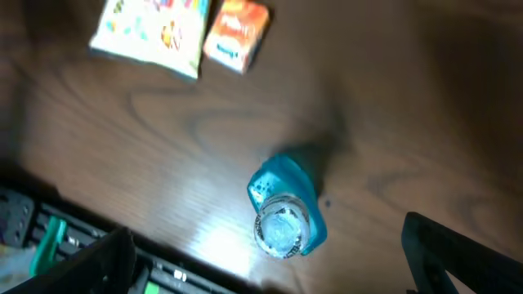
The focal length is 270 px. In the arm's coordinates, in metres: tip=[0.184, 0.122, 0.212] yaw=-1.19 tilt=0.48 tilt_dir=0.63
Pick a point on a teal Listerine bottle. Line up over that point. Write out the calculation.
Teal Listerine bottle: at (289, 223)
Where the gripper would land: (271, 211)
Offset right in the picture ≈ 0.010 m
Offset up in the picture ≈ -0.006 m
Picture right, in the arm's axes = (cos(yaw), sin(yaw)) = (cos(-1.19), sin(-1.19)) = (0.372, -0.928)
Picture up, in the arm's axes = (-sin(yaw), cos(yaw)) = (0.928, 0.372)
Move = offset right × picture right + offset up × picture up = 0.010 × (0.372, -0.928) + (-0.006) × (0.928, 0.372) = (-0.002, -0.012) m
Target = tip + move = (0.184, 0.122) + (-0.002, -0.012) = (0.182, 0.110) m
Distance to move = √((-0.002)² + (-0.012)²) = 0.012 m
Already lined up (within 0.02 m)? 0.012 < 0.02, so yes
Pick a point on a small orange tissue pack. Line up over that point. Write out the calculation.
Small orange tissue pack: at (242, 19)
Where the gripper would land: (271, 211)
Offset right in the picture ≈ -0.044 m
Offset up in the picture ≈ 0.181 m
Picture right, in the arm's axes = (cos(yaw), sin(yaw)) = (cos(-1.19), sin(-1.19)) = (0.372, -0.928)
Picture up, in the arm's axes = (-sin(yaw), cos(yaw)) = (0.928, 0.372)
Move = offset right × picture right + offset up × picture up = -0.044 × (0.372, -0.928) + 0.181 × (0.928, 0.372) = (0.152, 0.108) m
Target = tip + move = (0.184, 0.122) + (0.152, 0.108) = (0.336, 0.230) m
Distance to move = √(0.152² + 0.108²) = 0.186 m
Already lined up (within 0.02 m)? 0.186 ≥ 0.02, so no
